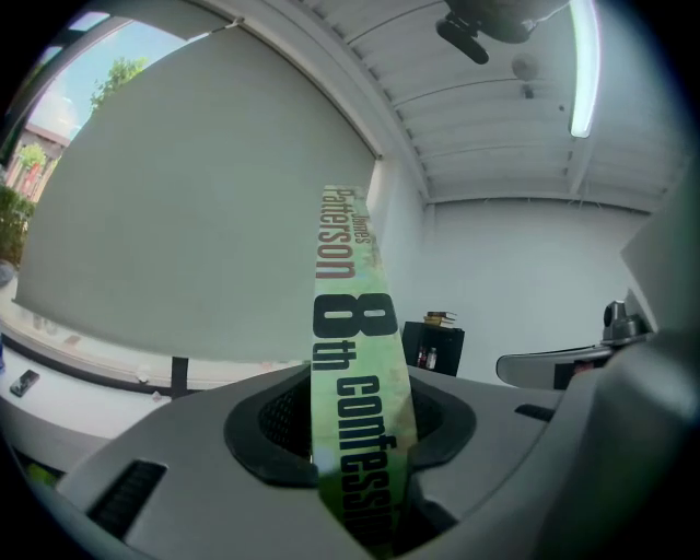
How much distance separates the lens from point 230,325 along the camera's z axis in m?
0.58

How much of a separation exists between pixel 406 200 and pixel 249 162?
143.8cm

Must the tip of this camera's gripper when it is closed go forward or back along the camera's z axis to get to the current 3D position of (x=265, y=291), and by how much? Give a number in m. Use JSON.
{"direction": "forward", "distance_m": 0.601}

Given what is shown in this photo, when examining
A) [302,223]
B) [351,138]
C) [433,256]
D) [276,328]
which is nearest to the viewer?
[276,328]

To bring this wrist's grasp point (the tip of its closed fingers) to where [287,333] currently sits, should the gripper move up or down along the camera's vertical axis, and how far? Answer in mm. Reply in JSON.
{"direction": "down", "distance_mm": 216}

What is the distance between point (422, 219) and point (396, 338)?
7.659 feet

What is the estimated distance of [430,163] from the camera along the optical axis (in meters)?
1.67

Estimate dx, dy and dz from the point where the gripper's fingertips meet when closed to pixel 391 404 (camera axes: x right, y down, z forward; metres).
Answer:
(0.009, -0.002, -0.051)

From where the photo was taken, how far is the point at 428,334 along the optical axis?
1.29 m

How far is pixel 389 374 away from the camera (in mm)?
64

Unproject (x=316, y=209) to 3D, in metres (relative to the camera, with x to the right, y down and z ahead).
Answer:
(-0.205, -0.424, 0.930)

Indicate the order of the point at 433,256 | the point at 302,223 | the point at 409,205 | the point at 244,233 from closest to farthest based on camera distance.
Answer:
the point at 244,233, the point at 302,223, the point at 409,205, the point at 433,256

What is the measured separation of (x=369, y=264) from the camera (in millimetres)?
97

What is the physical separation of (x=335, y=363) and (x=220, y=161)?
2.918 feet

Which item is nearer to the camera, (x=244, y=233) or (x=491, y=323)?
(x=244, y=233)

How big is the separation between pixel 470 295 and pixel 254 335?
2.01 m

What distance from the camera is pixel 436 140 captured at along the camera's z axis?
1.35 metres

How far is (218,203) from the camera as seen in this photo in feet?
1.74

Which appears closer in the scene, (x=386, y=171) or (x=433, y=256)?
(x=386, y=171)

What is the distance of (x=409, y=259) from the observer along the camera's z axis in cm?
165.9

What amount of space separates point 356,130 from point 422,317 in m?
2.06

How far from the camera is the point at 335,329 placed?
75 mm

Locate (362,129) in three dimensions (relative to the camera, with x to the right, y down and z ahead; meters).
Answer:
(0.105, -1.363, 1.182)

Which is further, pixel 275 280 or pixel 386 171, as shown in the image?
pixel 386 171

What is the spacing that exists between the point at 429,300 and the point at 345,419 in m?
2.03

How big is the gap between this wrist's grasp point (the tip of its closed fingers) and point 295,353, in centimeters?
85.2

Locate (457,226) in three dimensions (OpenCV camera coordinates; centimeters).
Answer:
(136.8, -68.7, 185.1)
